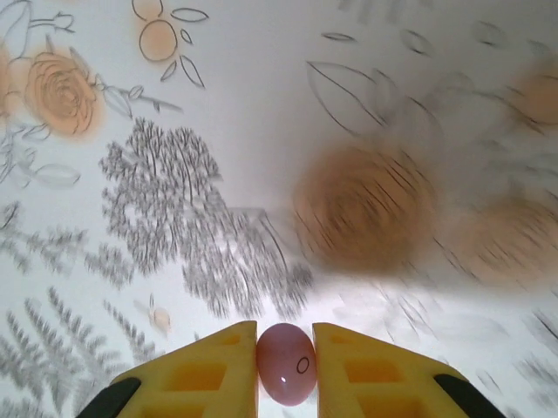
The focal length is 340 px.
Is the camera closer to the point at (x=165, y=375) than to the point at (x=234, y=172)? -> yep
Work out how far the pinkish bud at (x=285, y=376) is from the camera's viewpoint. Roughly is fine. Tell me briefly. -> From the viewpoint of this photo, the pinkish bud at (x=285, y=376) is 0.08 m away.
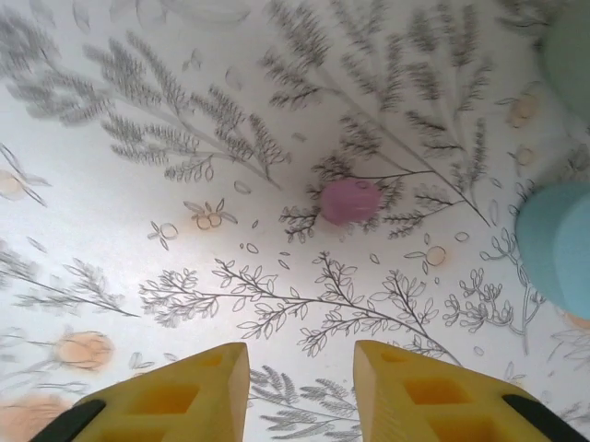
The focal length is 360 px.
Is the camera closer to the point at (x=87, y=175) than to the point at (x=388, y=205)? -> yep
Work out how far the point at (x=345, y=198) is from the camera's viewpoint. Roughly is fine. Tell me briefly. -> From the viewpoint of this photo, the point at (x=345, y=198) is 0.13 m away.
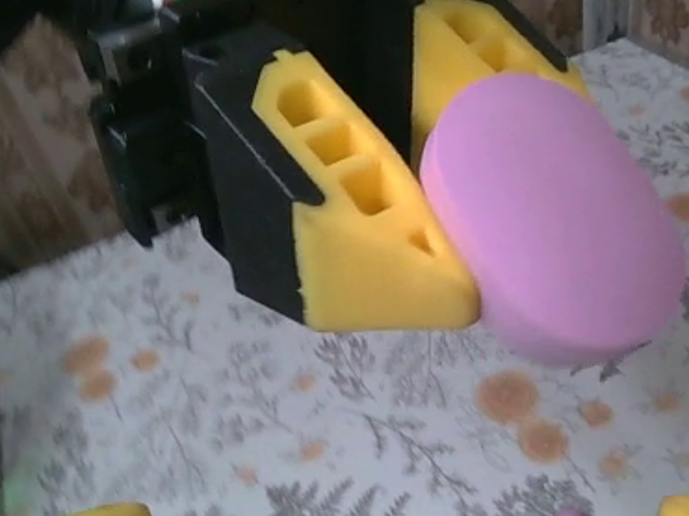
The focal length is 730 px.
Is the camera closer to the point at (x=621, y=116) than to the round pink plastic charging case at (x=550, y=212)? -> nope
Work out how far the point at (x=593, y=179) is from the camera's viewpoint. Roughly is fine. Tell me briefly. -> From the viewpoint of this photo, the point at (x=593, y=179) is 0.13 m away.
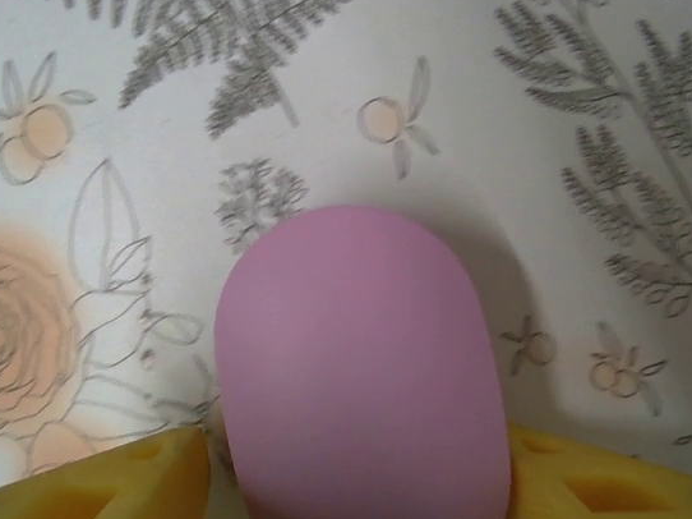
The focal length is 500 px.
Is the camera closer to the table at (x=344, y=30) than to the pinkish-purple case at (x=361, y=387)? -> nope
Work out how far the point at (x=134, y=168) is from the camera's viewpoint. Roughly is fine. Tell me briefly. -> From the viewpoint of this photo, the point at (x=134, y=168) is 0.10 m away.
